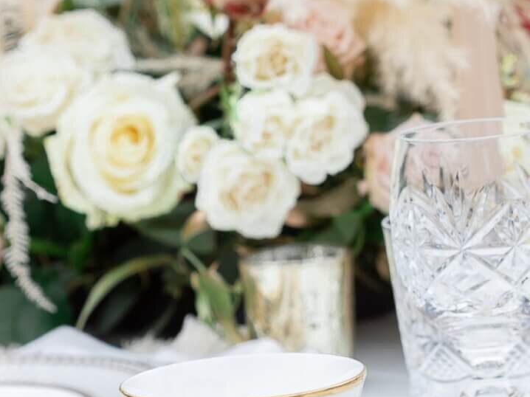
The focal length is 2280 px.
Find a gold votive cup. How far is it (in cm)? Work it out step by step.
Position in the image: (302, 297)
Edges: (243, 257), (353, 333)
Span in the image = sqrt((353 - 243)^2 + (333 - 257)^2) = 134 px
Real span ≈ 6.9 cm
Distance = focal length * real span / span in the image = 2280 * 6.9 / 134 = 117.4 cm
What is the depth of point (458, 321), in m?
0.964
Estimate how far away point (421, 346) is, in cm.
102.1
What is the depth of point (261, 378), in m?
0.891
